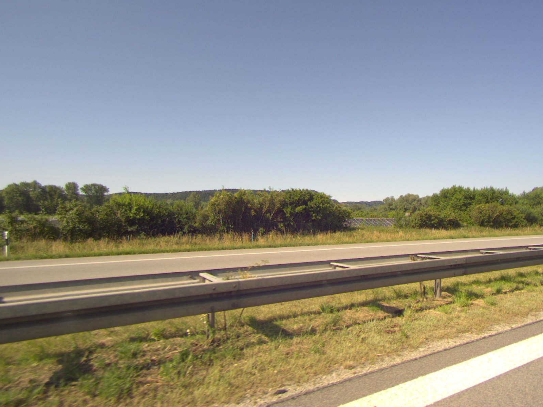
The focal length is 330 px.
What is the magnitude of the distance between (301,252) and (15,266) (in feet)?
28.9

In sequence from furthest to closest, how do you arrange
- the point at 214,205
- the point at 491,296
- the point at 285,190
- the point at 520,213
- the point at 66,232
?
the point at 520,213, the point at 285,190, the point at 214,205, the point at 66,232, the point at 491,296

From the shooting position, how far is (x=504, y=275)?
284 inches

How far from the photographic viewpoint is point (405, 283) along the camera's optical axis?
6395 mm

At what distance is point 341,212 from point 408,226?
7.92 metres

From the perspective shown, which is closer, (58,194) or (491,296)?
(491,296)

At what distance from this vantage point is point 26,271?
8.54 meters

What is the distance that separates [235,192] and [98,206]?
9720 millimetres

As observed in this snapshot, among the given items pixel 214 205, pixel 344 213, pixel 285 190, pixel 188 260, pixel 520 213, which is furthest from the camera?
pixel 520 213

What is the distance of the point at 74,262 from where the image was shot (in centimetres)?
1032

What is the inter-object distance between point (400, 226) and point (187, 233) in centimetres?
2176

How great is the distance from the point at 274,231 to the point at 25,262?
1930 cm

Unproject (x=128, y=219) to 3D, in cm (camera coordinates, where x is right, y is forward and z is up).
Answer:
(-1028, 2432, -112)

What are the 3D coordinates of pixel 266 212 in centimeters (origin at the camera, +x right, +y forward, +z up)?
(-38, 2867, -74)

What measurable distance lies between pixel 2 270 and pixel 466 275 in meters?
11.3

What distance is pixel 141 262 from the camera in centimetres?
1037

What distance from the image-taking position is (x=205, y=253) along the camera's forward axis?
12594 millimetres

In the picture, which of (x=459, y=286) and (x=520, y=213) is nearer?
(x=459, y=286)

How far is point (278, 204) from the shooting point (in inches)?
1177

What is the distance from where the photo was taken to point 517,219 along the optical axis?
4912 cm

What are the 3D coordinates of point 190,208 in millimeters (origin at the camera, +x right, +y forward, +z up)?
(-6584, 27561, -415)

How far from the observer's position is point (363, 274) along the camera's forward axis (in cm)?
437

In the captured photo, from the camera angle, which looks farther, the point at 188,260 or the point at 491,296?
the point at 188,260
